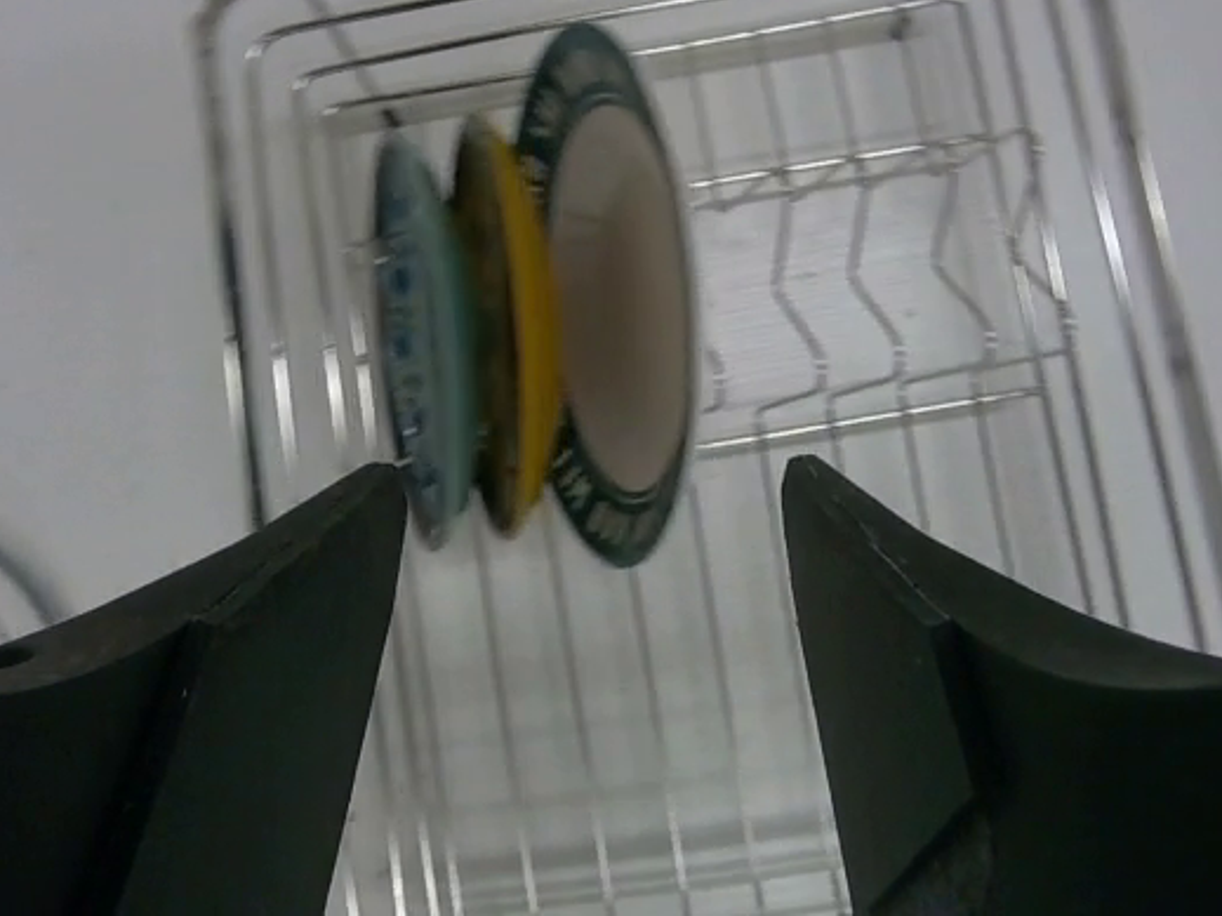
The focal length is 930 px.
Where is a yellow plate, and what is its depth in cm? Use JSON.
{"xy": [502, 231], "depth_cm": 27.6}
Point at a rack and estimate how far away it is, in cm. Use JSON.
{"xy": [872, 34], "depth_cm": 41.8}
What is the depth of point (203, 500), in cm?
41.5
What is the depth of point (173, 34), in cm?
43.8
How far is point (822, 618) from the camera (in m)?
0.122
